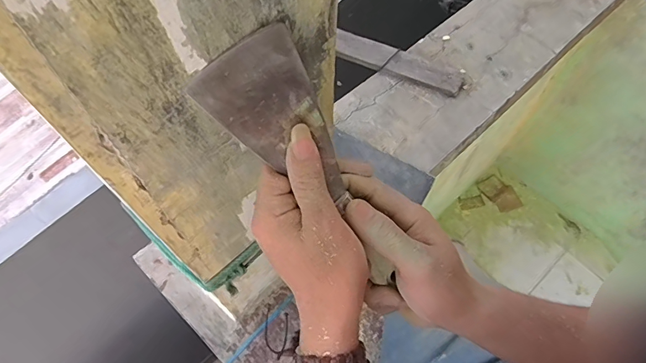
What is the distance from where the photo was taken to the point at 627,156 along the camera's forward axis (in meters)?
1.37

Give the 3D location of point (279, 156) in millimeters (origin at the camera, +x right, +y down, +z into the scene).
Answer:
(-27, -16, 259)

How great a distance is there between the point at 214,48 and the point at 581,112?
1437 mm

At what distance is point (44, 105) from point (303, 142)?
13.2cm

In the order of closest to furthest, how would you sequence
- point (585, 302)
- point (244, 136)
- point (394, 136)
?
point (244, 136), point (394, 136), point (585, 302)

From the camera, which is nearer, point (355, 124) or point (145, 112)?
point (145, 112)

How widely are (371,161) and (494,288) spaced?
0.43 metres

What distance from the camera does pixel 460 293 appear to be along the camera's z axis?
0.28 meters

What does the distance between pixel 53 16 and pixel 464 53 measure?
810 mm

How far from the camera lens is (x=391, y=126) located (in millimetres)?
754

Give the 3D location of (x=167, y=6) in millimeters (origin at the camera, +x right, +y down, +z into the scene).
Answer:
(-73, -82, 193)

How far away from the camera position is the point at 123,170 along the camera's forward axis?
0.24 metres

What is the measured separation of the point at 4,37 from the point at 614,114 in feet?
5.05

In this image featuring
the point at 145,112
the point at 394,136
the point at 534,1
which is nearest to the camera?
the point at 145,112

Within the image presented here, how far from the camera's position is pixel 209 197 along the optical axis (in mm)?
331

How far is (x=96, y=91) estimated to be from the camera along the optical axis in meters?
0.19

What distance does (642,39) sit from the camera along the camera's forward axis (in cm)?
109.9

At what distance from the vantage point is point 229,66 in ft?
0.78

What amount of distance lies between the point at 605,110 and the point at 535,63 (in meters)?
0.64

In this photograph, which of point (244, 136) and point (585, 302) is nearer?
point (244, 136)

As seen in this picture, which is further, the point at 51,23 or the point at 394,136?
the point at 394,136

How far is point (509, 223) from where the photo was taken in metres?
1.66

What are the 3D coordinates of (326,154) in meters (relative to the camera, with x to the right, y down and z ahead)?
(0.002, -0.018, 0.271)
